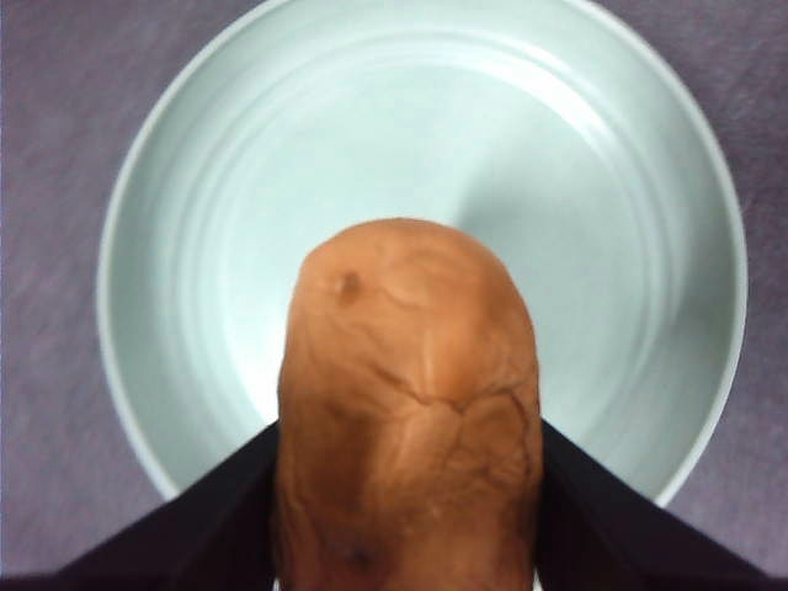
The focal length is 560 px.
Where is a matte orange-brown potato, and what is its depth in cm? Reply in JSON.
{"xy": [409, 468], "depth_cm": 8.4}
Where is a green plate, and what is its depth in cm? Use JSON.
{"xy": [521, 123], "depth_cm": 18.4}
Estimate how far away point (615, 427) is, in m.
0.178
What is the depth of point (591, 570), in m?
0.082
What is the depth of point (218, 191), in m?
0.194
